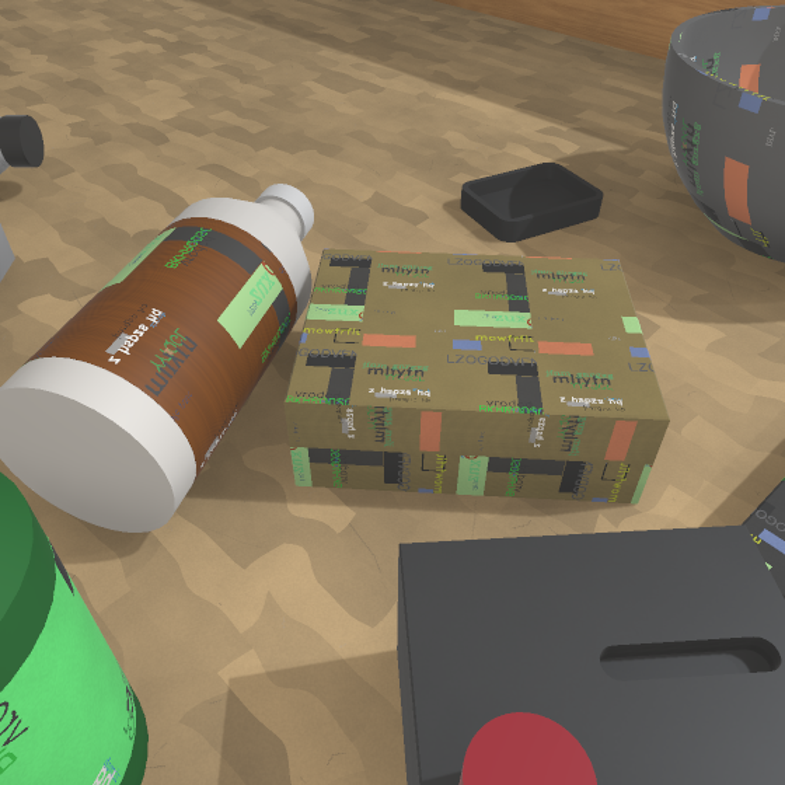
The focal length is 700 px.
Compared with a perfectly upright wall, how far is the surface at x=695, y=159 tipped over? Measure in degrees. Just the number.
21

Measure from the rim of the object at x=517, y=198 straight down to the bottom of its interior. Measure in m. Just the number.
0.01

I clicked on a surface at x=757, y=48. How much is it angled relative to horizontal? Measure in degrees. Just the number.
82

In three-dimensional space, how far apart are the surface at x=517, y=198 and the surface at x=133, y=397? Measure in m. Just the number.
0.30

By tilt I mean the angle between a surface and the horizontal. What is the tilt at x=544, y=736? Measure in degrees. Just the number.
0

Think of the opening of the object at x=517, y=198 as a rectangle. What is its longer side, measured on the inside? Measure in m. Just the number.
0.07

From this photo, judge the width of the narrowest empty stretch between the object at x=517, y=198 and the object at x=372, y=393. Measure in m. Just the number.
0.09

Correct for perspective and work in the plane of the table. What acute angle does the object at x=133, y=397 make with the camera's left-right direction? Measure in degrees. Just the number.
74

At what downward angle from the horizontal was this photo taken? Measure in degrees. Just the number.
43

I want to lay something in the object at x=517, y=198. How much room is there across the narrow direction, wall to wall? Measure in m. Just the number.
0.05

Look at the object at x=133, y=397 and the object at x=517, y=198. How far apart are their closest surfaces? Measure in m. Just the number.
0.11

